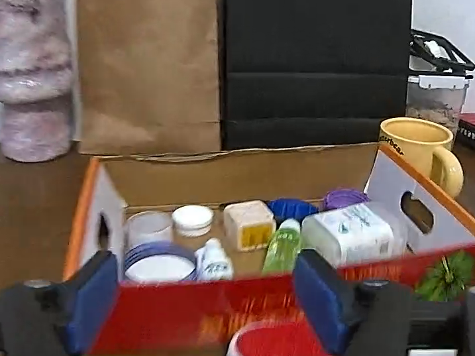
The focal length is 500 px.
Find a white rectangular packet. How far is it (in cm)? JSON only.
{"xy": [350, 234], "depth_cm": 41.3}
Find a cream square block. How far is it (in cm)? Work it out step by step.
Location: (248, 224)
Endpoints: (246, 201), (254, 250)
Size in the image = sqrt((254 - 246)^2 + (250 - 201)^2) = 50 px
Actual size: about 4.9 cm
Distance from the camera = focal length * actual size / size in the image = 500 * 4.9 / 50 = 49.0 cm
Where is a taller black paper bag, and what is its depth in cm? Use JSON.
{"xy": [316, 34], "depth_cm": 62.3}
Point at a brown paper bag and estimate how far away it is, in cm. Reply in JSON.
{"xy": [148, 58], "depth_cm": 67.5}
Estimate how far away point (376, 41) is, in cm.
62.3
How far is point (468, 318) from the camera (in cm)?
8.1
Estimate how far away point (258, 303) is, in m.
0.33
